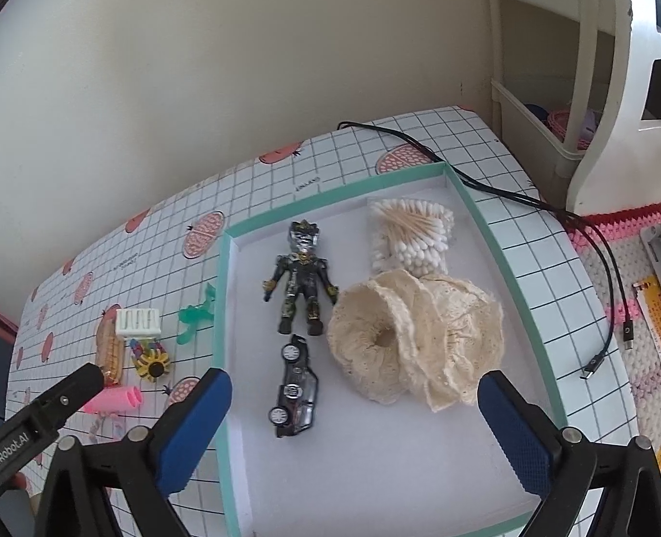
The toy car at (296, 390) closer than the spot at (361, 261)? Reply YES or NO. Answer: YES
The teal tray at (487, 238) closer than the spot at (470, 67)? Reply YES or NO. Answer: YES
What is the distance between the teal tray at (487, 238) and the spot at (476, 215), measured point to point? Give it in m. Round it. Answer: 0.02 m
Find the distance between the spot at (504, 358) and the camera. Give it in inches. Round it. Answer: 7 in
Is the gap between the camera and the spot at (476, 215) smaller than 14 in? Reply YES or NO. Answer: YES
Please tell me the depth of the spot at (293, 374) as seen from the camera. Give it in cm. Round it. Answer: 19 cm
